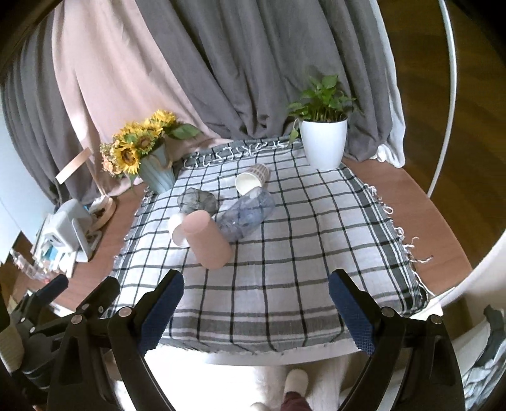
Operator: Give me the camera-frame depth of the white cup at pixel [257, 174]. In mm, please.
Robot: Its depth is about 479mm.
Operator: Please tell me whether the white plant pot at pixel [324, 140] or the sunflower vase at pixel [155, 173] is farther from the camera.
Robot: Farther: the sunflower vase
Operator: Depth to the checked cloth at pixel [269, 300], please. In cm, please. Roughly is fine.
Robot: It's roughly 31cm from the lens.
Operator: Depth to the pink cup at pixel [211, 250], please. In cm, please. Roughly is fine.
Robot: Looks like 35cm.
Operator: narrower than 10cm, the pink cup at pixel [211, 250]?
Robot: yes
